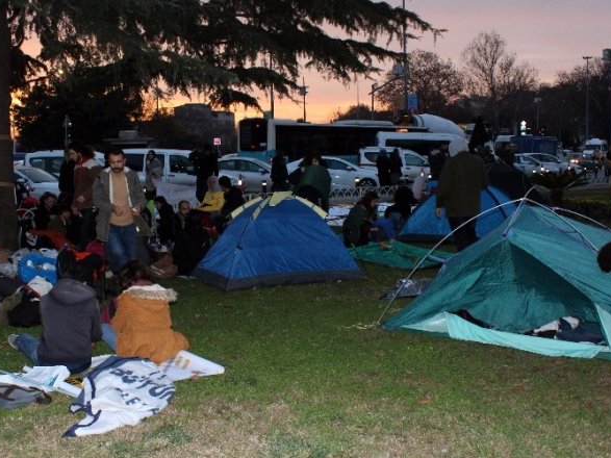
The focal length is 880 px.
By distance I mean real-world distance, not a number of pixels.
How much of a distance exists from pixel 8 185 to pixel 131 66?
260 cm

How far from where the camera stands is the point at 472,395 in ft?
20.7

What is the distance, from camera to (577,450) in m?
5.31

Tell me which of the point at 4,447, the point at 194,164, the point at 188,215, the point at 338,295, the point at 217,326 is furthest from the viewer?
the point at 194,164

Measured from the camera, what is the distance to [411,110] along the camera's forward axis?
5165cm

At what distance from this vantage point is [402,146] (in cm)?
3698

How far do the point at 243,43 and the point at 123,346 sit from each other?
539 centimetres

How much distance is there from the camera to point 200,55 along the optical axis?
36.2 ft

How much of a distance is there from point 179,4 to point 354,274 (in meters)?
3.98

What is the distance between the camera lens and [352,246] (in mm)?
13525

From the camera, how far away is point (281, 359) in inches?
286

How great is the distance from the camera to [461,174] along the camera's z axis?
10.9 metres

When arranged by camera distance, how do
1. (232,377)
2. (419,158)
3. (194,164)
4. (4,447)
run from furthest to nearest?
(419,158)
(194,164)
(232,377)
(4,447)

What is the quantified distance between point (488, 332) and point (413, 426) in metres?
2.39

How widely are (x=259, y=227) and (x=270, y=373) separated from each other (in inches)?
163

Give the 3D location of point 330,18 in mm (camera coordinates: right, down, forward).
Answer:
(329, -2796, 11755)

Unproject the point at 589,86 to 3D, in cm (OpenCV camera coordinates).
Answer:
(2308, -1157, 7348)

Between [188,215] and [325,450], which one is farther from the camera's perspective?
[188,215]

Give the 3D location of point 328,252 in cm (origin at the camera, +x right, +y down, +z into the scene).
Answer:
(29, 30, 1121)

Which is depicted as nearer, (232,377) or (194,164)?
(232,377)

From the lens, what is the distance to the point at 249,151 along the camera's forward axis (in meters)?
36.1

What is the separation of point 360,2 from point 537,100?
55175mm

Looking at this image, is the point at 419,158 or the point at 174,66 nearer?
the point at 174,66
